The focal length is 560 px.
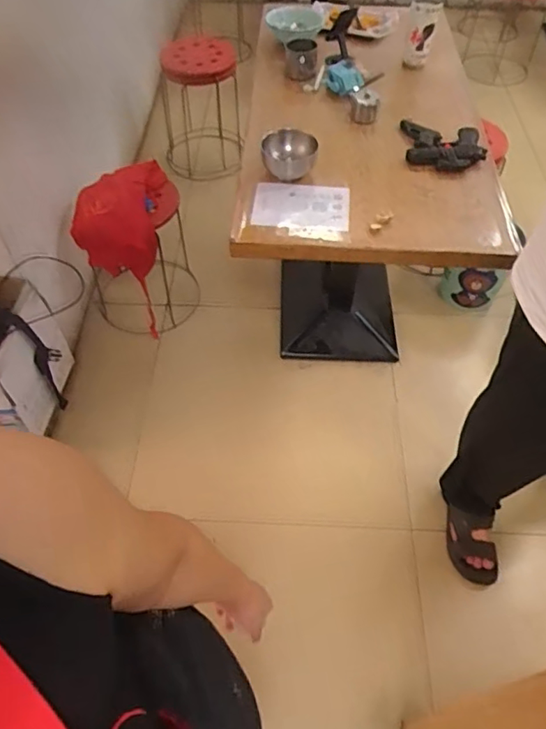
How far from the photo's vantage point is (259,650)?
1.35 m

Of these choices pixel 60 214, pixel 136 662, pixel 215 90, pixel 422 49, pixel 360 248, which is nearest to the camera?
pixel 136 662

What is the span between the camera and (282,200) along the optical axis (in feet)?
3.98

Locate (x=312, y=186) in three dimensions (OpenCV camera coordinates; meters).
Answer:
(0.087, -0.395, 1.237)

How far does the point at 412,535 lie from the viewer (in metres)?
1.50

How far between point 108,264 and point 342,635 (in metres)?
1.17

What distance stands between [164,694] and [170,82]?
7.143 feet

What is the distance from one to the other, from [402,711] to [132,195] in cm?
146.5

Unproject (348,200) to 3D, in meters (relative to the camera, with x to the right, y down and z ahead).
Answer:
(0.162, -0.354, 1.199)

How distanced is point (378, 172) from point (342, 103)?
9.70 inches

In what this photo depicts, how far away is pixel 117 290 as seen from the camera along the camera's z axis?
1893 millimetres

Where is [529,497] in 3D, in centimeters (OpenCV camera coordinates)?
(70.5, 36.4, 156.2)

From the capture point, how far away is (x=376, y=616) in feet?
4.57

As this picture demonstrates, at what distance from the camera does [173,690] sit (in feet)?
1.39

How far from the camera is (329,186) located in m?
1.23

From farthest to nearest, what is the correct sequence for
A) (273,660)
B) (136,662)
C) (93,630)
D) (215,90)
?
(215,90), (273,660), (136,662), (93,630)

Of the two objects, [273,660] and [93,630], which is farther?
[273,660]

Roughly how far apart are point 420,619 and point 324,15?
1.67 meters

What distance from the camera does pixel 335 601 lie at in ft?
4.64

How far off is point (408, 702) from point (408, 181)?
116.8 cm

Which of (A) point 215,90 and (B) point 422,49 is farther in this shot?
(A) point 215,90

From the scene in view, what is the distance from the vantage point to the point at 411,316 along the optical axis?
1901 millimetres
